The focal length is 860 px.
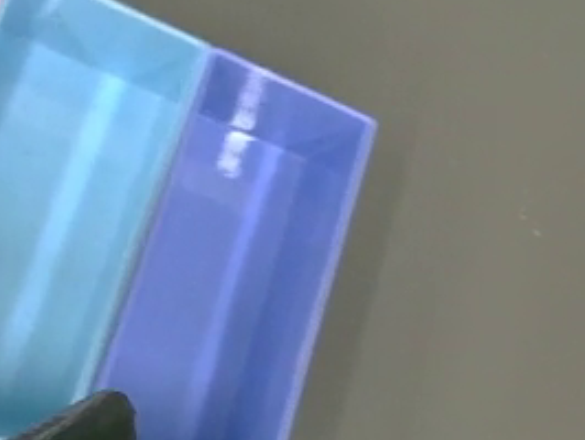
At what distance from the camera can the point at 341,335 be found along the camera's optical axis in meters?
0.421

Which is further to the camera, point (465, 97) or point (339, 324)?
point (465, 97)

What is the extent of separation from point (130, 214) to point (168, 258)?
1.00 inches

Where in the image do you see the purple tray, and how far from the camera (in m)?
(245, 306), 0.406 m

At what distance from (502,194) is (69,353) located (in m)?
0.236

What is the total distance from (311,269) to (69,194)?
0.111 meters

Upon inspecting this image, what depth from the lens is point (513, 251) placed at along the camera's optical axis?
45.9cm

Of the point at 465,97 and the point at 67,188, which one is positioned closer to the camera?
the point at 67,188

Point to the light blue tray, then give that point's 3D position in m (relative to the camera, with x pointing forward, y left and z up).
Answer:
[16, 260], at (0.379, 0.114, -0.018)

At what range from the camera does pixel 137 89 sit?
1.340 ft

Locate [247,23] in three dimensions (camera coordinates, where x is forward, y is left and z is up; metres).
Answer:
(0.434, 0.020, 0.095)

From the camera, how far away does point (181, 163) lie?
0.409 m

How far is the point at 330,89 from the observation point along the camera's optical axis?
1.450ft

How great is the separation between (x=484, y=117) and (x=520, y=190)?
0.044 metres

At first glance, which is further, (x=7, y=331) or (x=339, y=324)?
(x=339, y=324)

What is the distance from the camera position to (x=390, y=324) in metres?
0.429

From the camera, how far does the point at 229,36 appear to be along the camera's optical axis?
430 millimetres

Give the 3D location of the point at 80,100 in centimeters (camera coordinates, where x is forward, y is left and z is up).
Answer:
(40.0, 9.2, 5.2)

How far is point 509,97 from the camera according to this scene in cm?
47.5
